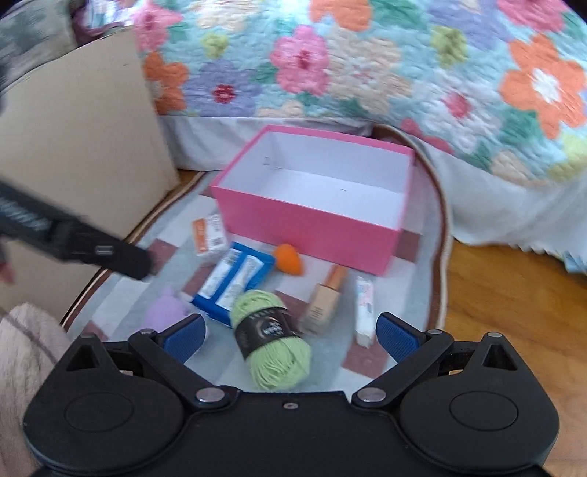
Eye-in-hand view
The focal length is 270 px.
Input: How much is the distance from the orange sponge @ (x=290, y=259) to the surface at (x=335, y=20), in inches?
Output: Roughly 15.7 in
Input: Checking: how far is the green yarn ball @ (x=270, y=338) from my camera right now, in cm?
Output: Roughly 28.2 cm
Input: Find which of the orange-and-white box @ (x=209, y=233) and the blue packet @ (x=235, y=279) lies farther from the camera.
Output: The orange-and-white box
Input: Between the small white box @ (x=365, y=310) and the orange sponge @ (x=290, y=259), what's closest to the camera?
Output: The small white box
